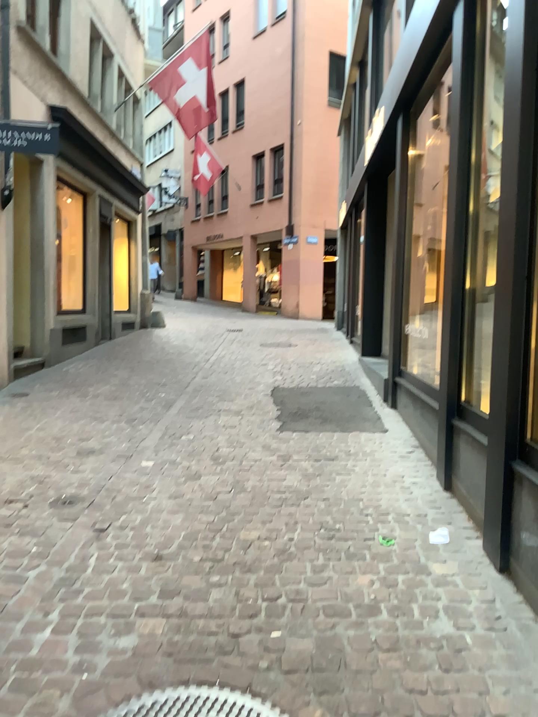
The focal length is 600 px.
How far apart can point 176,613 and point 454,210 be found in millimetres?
2559

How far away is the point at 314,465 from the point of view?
418 centimetres

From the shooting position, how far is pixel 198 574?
2.66m

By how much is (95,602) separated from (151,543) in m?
0.55

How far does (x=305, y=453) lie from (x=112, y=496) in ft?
4.85

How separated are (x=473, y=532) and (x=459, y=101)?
95.3 inches

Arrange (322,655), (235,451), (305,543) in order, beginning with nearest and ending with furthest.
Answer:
(322,655) < (305,543) < (235,451)

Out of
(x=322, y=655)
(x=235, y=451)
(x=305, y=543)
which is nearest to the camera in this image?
(x=322, y=655)

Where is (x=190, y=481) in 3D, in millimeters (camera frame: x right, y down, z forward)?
(-502, 851, 3863)

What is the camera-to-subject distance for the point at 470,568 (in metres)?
2.69

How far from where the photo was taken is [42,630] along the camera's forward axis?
2252mm

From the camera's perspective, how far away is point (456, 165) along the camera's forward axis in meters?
3.44

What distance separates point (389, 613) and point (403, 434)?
8.85 feet

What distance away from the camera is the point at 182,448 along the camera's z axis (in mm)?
4617

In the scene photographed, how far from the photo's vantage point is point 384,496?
3.58m

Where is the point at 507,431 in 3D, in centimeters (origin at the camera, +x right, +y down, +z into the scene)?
(100, 34, 249)

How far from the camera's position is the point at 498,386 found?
252 cm

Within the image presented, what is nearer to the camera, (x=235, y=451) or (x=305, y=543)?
(x=305, y=543)

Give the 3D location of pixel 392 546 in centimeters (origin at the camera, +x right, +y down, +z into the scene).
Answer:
(61, 96, 292)

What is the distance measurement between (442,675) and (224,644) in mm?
759

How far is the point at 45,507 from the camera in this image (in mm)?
3424

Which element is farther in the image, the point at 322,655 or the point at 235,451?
the point at 235,451
